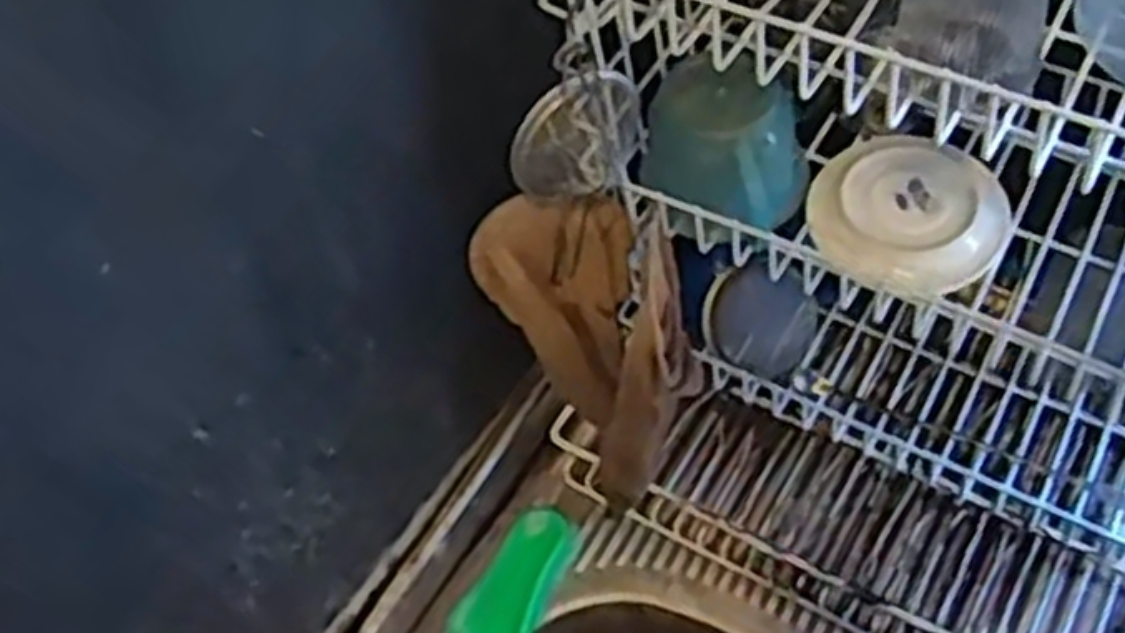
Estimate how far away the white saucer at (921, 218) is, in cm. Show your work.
Edge pixels: (805, 216), (1012, 216)
True size ≈ 14.1 cm
Apparent size = 1012 - 805 = 207 px
Focal length ≈ 1200 px
Depth = focal length × true size / apparent size = 1200 × 14.1 / 207 = 81.7 cm
